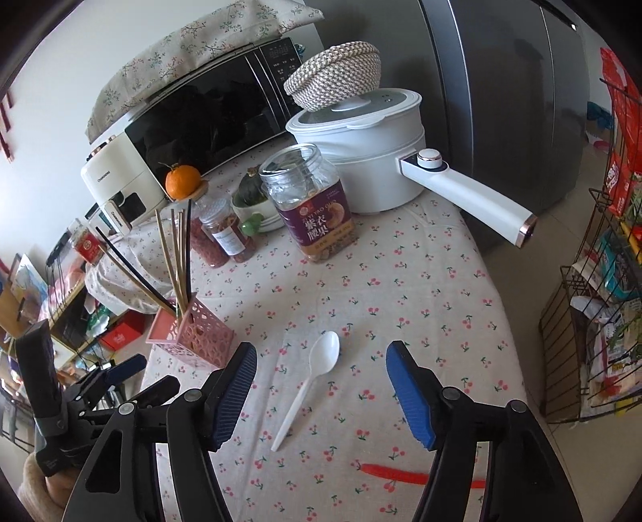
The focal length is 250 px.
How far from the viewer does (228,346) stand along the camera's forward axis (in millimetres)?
344

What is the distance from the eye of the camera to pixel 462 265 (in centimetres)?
29.9

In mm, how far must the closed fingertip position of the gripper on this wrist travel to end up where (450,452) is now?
87

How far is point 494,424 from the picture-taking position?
6.0 centimetres

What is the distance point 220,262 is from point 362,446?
40.7 centimetres

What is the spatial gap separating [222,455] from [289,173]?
368mm

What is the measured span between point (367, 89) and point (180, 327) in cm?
42.2

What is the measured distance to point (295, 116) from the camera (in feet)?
1.261

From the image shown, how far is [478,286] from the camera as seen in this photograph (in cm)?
27.4

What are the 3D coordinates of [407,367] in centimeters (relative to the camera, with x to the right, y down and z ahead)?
(3.5, 3.5, 9.3)

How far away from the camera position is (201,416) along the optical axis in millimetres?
68

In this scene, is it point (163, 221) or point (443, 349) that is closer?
point (443, 349)

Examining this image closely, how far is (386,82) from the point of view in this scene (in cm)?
45.1

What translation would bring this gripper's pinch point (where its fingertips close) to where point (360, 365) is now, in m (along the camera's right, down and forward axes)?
(0.042, 0.059, 0.142)

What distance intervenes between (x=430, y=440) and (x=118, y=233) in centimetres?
88.2

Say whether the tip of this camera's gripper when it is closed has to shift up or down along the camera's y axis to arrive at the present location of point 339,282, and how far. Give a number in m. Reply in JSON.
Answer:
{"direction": "up", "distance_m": 0.036}

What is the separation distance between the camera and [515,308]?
505 mm

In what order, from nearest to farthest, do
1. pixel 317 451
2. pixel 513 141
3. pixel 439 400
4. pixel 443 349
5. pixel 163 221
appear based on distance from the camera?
pixel 439 400 < pixel 317 451 < pixel 443 349 < pixel 513 141 < pixel 163 221

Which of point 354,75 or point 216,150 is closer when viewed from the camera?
point 354,75

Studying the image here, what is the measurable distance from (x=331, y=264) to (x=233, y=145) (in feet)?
1.321

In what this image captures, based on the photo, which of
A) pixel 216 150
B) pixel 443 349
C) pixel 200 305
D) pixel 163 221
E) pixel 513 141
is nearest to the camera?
pixel 443 349

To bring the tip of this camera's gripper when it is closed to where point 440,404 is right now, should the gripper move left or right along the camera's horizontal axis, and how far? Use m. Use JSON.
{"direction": "right", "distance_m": 0.040}

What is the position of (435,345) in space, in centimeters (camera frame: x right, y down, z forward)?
(12.7, 7.2, 25.3)

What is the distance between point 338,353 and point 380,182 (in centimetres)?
25.4

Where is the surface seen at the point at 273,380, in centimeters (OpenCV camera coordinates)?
(-6.3, 12.4, 29.2)

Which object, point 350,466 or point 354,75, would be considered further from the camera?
point 354,75

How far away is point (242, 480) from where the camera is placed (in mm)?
214
